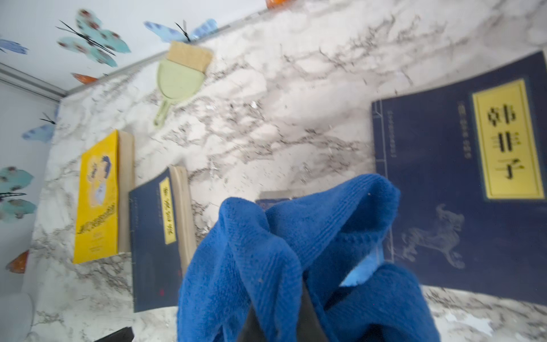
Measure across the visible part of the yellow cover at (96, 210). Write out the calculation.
Actual size ≈ 20.7 cm
Endpoints: (95, 259), (99, 142)
Size in pixels = √((99 − 95)² + (259 − 142)²) = 117 px
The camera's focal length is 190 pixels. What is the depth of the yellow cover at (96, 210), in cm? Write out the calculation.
Distance = focal length × actual size / size in pixels = 190 × 20.7 / 117 = 33.6 cm
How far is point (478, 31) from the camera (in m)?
0.210
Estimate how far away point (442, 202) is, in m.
0.185
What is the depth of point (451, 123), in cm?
18.9
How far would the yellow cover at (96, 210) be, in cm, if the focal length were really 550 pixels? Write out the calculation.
Distance = focal length × actual size / size in pixels = 550 × 20.7 / 117 = 97.3 cm
